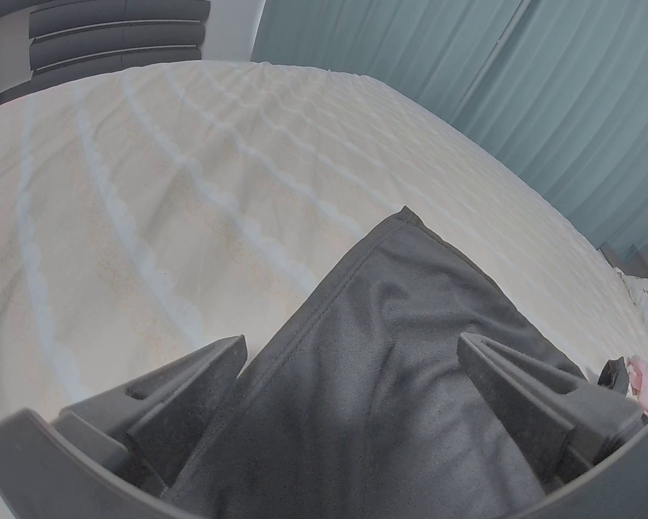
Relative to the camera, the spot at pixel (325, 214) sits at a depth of 22.0 centimetres.
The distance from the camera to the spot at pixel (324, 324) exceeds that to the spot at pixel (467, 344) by 6.7 centimetres.
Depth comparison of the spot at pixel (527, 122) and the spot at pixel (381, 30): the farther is the spot at pixel (381, 30).
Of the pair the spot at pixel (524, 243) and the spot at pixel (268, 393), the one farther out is the spot at pixel (524, 243).
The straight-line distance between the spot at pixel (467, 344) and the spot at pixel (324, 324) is 8.7 centimetres.
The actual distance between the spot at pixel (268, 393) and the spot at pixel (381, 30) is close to 168.0 centimetres.
